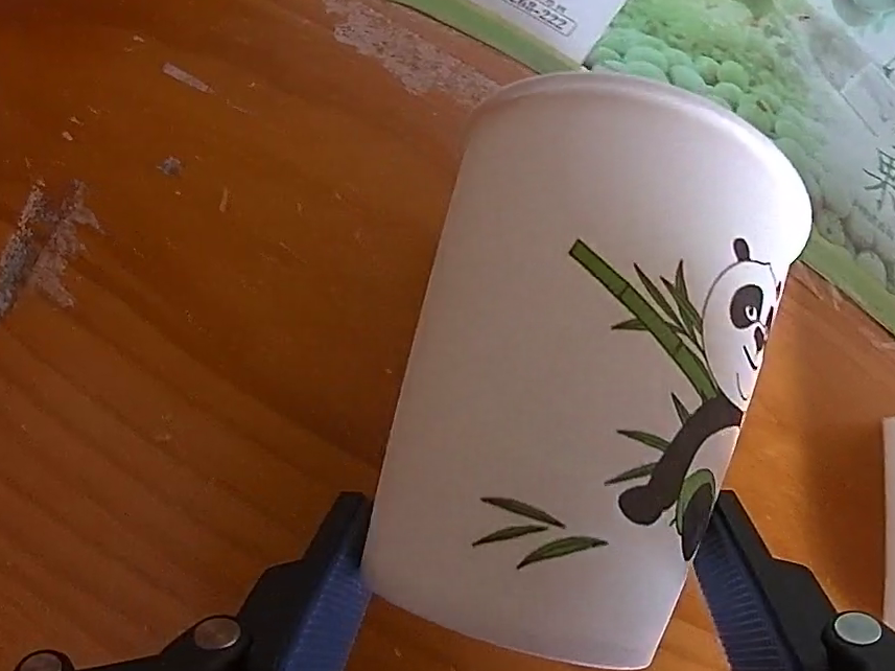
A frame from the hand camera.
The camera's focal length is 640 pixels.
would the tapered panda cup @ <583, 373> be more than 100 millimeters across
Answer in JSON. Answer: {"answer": false}
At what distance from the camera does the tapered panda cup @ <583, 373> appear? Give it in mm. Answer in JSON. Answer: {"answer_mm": 87}
